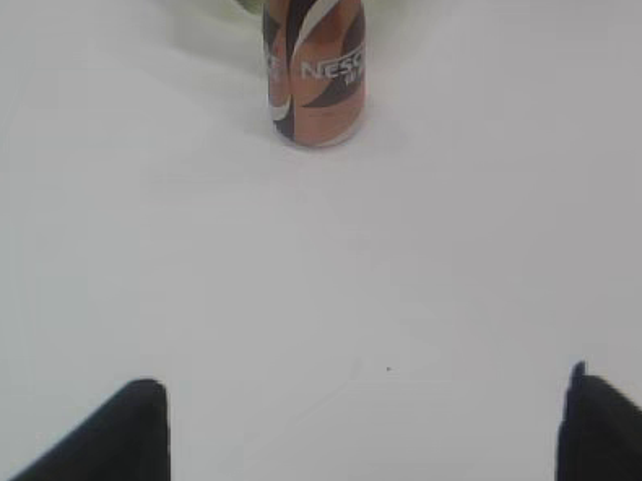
In the photo, does the coffee at pixel 312,15 appear to the left of the hand?

Yes.

From the tips of the fingers, how far forward along the approach axis is the coffee at pixel 312,15?

Approximately 12.6 inches.

